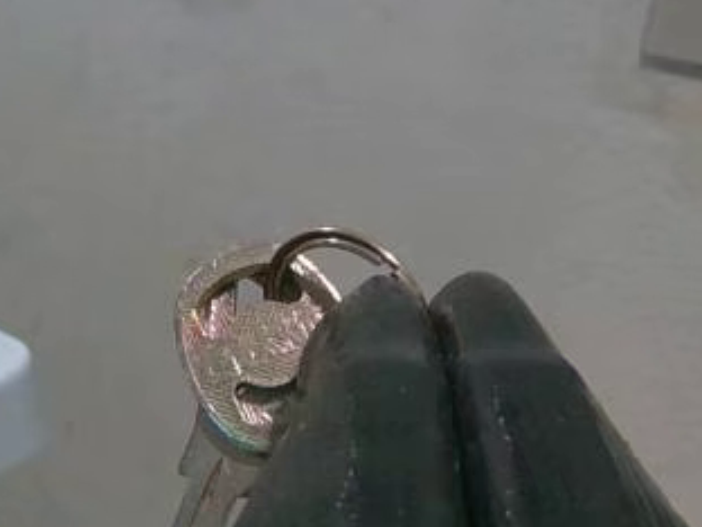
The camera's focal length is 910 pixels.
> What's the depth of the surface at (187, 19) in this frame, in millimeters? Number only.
520
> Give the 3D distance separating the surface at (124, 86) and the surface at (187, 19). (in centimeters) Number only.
7.5
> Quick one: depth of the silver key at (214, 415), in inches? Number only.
3.9
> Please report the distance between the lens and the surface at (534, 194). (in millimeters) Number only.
423
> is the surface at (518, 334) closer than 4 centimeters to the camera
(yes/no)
no
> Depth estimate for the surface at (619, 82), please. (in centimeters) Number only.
38.4
